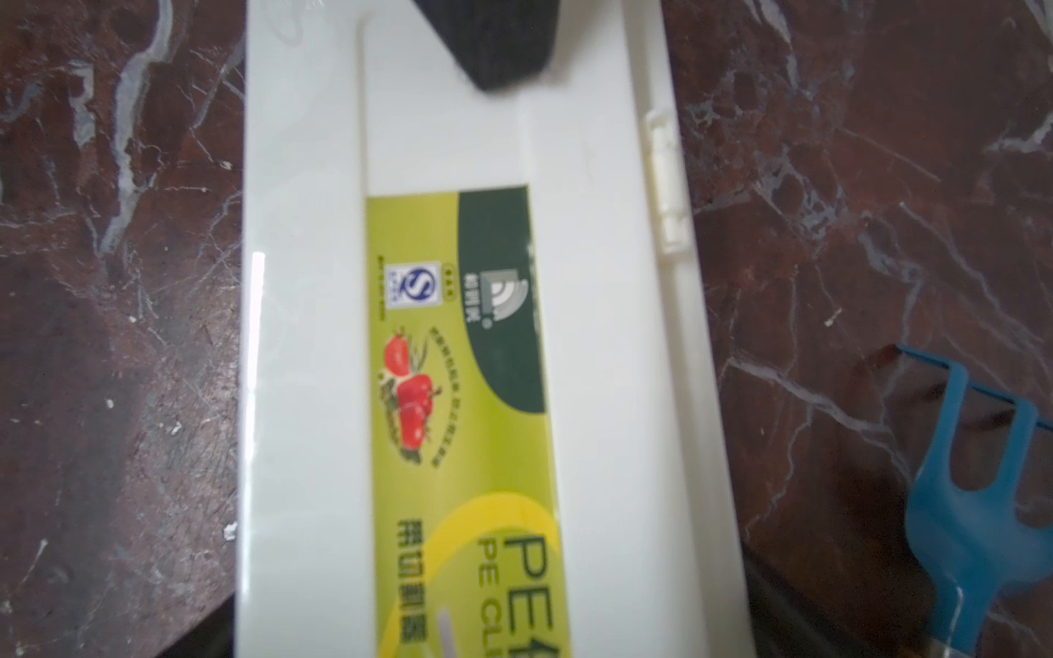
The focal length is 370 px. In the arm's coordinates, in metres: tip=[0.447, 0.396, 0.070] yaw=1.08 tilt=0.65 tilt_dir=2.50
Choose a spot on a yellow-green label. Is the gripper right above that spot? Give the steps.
Yellow-green label: pixel (469, 551)
Spot straight below the gripper: (517, 542)
Offset right in the image ≈ -0.013 m
Offset up in the image ≈ 0.009 m, ignoring height (the point only appears below the landing spot because of the viewpoint)
Image right, in the arm's axes = (cos(yaw), sin(yaw)) = (cos(1.08), sin(1.08)) = (0.471, 0.882)
Image up, in the arm's axes = (-sin(yaw), cos(yaw)) = (-0.882, 0.471)
Move = offset right · image right + offset up · image up = -0.013 · (0.471, 0.882) + 0.009 · (-0.882, 0.471) = (-0.014, -0.007) m
Target = tip + move = (0.447, 0.396) + (-0.014, -0.007) = (0.433, 0.389) m
Distance to move = √((-0.014)² + (-0.007)²) = 0.016 m
Lined up (within 0.02 m)? 0.016 < 0.02, so yes
